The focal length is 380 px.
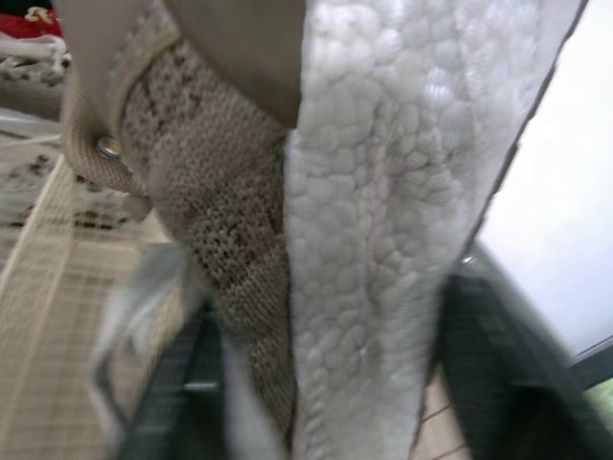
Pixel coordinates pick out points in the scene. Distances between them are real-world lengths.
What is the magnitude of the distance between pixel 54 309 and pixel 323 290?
32.6cm

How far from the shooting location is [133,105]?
6.1 centimetres

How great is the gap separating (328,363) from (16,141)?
1.562 feet

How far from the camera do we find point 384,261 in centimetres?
7.0

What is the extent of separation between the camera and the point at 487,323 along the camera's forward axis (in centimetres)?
7.1

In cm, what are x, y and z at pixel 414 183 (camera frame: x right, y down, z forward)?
(1.9, -0.9, 6.4)

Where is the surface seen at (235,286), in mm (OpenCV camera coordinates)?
(-12, 9, 67)

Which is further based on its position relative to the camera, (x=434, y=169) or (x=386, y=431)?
(x=386, y=431)

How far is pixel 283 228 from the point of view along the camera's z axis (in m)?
0.062

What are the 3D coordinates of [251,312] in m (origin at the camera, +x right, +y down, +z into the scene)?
(-0.010, 0.015, 0.068)

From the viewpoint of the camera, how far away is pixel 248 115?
0.189ft

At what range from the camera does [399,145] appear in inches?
2.40

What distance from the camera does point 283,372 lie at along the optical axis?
0.244 ft

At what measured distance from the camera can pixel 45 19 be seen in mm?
490

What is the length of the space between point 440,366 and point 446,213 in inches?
1.56

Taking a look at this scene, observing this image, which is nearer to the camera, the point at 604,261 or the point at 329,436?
the point at 329,436

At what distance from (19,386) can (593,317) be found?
668 mm

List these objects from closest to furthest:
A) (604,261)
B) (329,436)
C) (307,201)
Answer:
1. (307,201)
2. (329,436)
3. (604,261)

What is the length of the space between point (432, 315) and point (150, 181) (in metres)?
0.061

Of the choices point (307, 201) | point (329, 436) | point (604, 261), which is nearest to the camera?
point (307, 201)

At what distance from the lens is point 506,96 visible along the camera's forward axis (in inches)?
2.55

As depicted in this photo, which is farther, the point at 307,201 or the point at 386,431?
the point at 386,431

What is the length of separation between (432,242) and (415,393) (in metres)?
0.039
